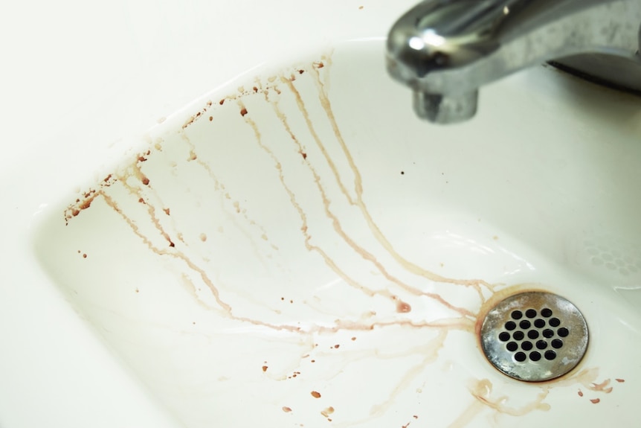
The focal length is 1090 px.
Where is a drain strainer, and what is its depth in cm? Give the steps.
Pixel: (534, 336)
Endpoints: (481, 336), (587, 336)
Size in pixels = 587 - 481 = 106 px
Physical size ≈ 5.8 cm
Distance = focal length · physical size / size in pixels = 1090 · 5.8 / 106 = 59.6 cm
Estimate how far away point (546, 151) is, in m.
0.58
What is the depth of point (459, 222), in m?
0.64
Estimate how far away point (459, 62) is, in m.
0.41
